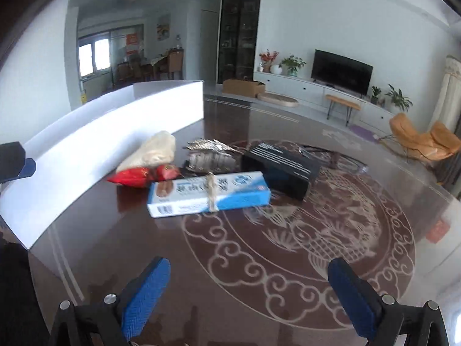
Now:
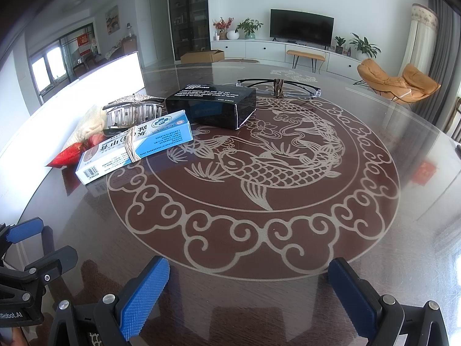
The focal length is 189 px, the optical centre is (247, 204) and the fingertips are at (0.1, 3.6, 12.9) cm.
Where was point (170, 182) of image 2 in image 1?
[250, 243]
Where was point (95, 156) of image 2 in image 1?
[173, 195]
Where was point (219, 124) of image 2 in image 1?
[289, 192]
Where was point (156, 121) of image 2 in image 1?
[236, 177]
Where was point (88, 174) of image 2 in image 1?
[160, 210]
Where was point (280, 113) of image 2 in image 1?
[335, 187]
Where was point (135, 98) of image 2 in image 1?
[214, 145]
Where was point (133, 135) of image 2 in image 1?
[214, 186]
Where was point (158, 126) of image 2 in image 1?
[240, 185]
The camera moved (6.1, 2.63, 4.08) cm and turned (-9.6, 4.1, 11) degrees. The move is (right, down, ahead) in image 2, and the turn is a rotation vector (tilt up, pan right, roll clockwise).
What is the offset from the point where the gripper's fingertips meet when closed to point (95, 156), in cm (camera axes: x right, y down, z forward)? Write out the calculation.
Match in image 1: (173, 195)
Lens distortion: too large to triangulate
Depth by eye ~ 14.8 cm
Right of the camera ~ -16.1 cm
Down from the camera ~ -5.1 cm
Offset = (right, down, depth) - fingertips = (-16.1, -5.1, 14.8) - (0.1, 3.6, 12.9) = (-16.2, -8.7, 1.9) cm
Between the fingers? no
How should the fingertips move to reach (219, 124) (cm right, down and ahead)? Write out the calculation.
Match in image 1: (289, 192)
Lens distortion: small
Corrected for the turn = (289, 192) rotated by (9.6, -4.1, -11) degrees = (270, 153)
Shift in x = 270 - 219 = 51 px
Pixels from centre = 270 - 247 = 23 px
Depth = (focal length * move right - pixels from centre * move ahead) / shift = (189 * 6.1 - 23 * 4.08) / 51 = (1152.9 - 93.84) / 51 = 1059.06 / 51 = 20.8 cm
Right of the camera ~ -3.2 cm
Down from the camera ~ -9.4 cm
Offset = (right, down, depth) - fingertips = (-3.2, -9.4, 20.8) - (0.1, 3.6, 12.9) = (-3.3, -13.0, 7.9) cm
Between the fingers? no
